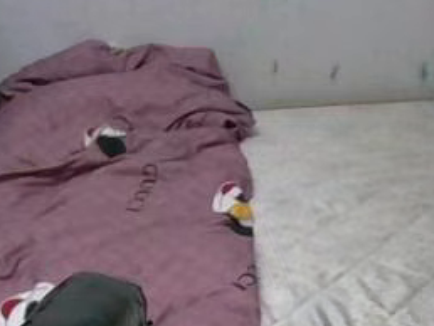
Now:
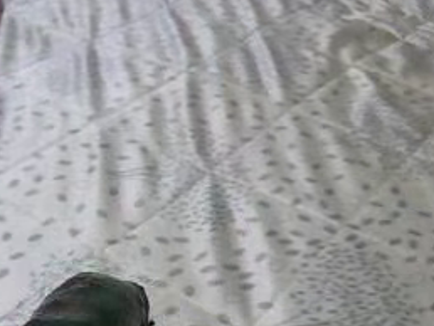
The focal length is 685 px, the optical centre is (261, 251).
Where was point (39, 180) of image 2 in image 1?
out of view
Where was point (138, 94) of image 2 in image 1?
out of view
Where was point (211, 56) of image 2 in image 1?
out of view
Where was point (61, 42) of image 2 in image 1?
out of view
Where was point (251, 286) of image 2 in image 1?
out of view
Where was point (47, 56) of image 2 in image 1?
out of view
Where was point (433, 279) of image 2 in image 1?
out of view
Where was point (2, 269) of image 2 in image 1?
out of view
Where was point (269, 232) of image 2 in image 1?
out of view
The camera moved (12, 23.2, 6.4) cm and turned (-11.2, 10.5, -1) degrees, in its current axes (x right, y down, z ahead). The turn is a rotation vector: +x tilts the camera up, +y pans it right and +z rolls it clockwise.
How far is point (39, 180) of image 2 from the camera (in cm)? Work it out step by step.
Same point in image 1: out of view, so can't triangulate
Estimated depth ≈ 41.8 cm
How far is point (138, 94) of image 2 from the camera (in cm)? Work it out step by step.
Same point in image 1: out of view, so can't triangulate
Estimated depth ≈ 50.7 cm
